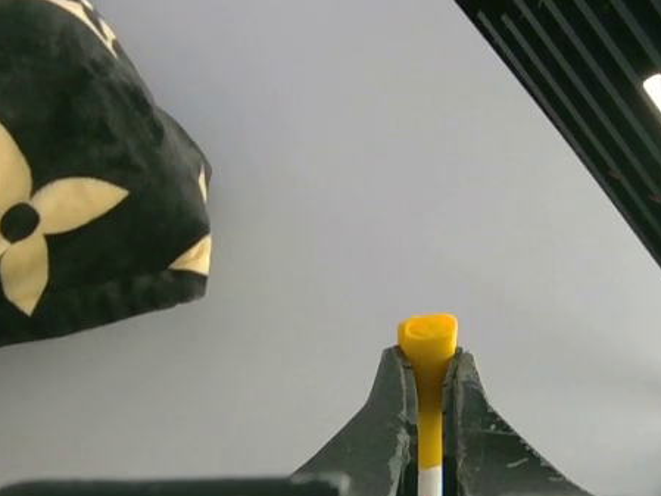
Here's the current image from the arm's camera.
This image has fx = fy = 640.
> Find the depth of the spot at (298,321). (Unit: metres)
~0.767 metres.
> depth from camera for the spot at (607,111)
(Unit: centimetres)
~246.2 centimetres.
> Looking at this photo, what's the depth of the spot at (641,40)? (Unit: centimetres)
~209.2 centimetres.
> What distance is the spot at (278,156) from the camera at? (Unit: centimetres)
~78.3 centimetres.
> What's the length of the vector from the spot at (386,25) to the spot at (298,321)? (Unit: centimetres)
~38.5 centimetres.
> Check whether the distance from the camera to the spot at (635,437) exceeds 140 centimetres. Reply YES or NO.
NO.
